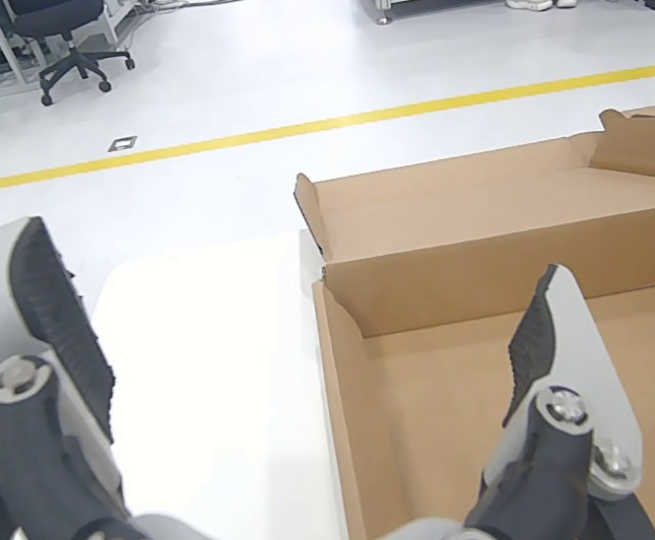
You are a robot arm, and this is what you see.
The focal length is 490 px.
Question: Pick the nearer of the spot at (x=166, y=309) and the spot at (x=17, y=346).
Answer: spot at (x=17, y=346)

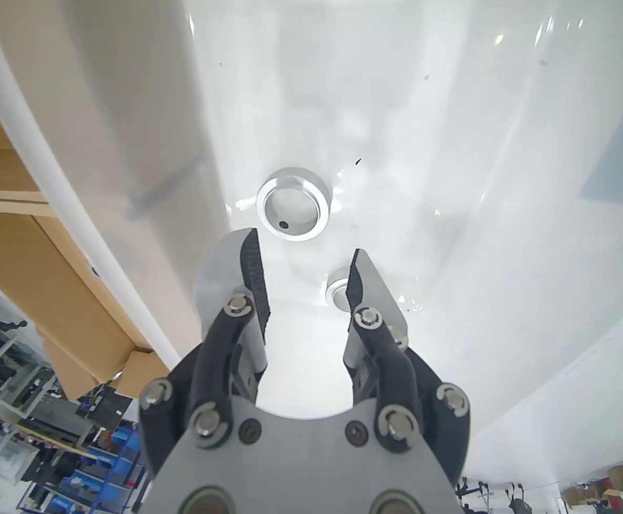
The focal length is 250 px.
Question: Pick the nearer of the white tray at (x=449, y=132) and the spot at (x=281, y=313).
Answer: white tray at (x=449, y=132)

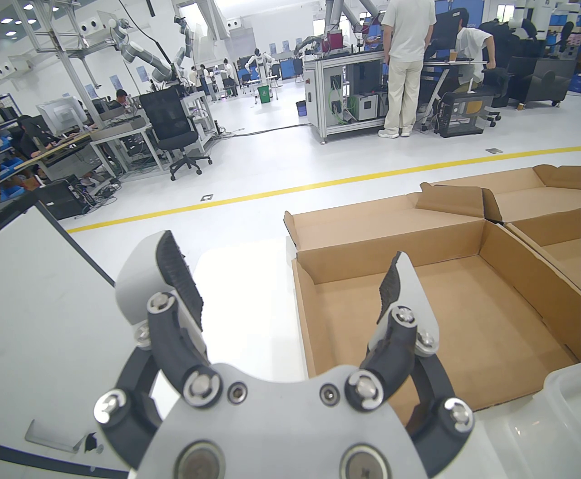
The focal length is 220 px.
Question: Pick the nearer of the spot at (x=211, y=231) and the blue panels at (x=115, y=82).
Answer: spot at (x=211, y=231)

